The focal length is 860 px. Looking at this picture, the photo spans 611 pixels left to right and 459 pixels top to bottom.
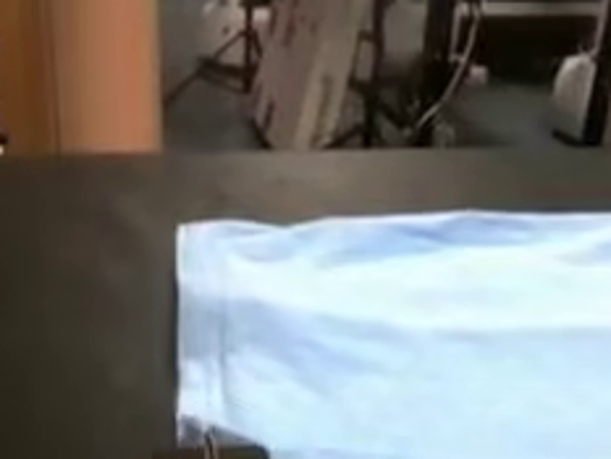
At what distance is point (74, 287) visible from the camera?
1.499ft

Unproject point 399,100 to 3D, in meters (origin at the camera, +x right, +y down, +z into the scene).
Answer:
(0.258, -0.365, 2.539)

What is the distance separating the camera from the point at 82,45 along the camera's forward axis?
5.511ft

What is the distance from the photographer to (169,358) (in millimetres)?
399

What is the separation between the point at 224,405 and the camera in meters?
0.360

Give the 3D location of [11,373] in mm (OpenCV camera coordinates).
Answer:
(-133, 65, 375)

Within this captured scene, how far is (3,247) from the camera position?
1.624ft

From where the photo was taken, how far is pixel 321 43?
2552 mm

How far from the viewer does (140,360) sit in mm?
395

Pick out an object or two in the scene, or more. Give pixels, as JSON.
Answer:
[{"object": "shirt", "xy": [593, 329]}]

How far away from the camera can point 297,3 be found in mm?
2741
